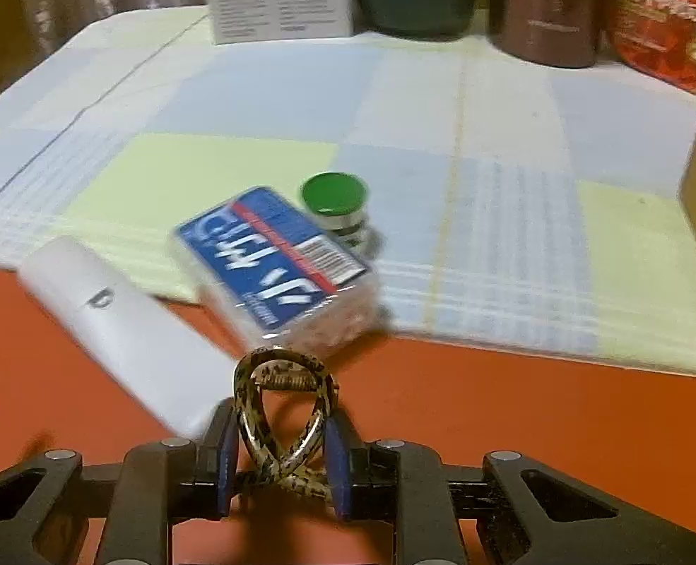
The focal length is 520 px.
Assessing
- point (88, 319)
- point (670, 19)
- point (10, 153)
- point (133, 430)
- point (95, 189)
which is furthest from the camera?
point (670, 19)

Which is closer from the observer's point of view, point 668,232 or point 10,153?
point 668,232

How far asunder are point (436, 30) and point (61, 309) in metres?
0.398

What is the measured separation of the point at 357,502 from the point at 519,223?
0.680 feet

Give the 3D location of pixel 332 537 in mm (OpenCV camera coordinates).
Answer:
(-3, 83, 159)

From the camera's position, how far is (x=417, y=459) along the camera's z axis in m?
0.092

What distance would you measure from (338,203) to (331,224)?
1.0 centimetres

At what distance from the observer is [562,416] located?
189mm

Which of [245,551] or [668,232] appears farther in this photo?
[668,232]

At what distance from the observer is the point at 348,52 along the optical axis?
430mm

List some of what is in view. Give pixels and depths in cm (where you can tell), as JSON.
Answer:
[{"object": "packet", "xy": [275, 258], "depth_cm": 20.6}, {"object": "lanyard", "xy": [282, 421]}, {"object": "cap", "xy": [333, 195], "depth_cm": 23.4}]

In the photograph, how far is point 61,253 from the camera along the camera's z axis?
23.4cm

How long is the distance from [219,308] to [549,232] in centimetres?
17.0

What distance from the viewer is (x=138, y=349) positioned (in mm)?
200

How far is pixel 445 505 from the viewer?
76 mm

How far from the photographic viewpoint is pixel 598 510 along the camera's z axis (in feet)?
0.235

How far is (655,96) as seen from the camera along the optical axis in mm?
389

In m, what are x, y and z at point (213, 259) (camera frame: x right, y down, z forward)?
(-0.054, -0.009, 0.207)
